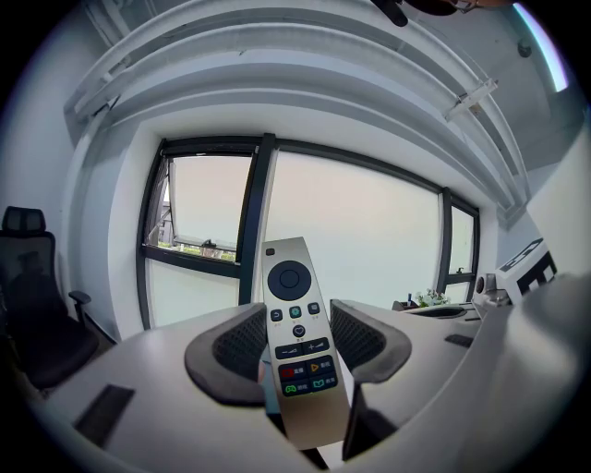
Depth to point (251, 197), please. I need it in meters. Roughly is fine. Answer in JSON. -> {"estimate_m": 0.77}
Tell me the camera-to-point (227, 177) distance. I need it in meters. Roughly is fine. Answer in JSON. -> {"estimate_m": 0.93}
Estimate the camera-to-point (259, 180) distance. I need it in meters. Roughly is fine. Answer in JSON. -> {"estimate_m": 0.78}
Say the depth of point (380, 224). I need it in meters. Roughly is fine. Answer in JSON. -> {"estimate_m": 0.92}
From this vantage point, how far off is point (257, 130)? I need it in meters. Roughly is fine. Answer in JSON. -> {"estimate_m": 0.77}
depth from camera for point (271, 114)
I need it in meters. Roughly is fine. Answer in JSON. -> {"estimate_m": 0.61}
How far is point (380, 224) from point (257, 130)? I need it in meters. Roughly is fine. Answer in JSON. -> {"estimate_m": 1.07}
